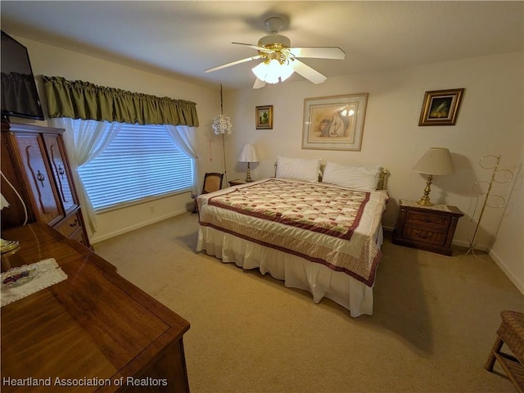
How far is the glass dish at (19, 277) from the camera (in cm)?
85.9
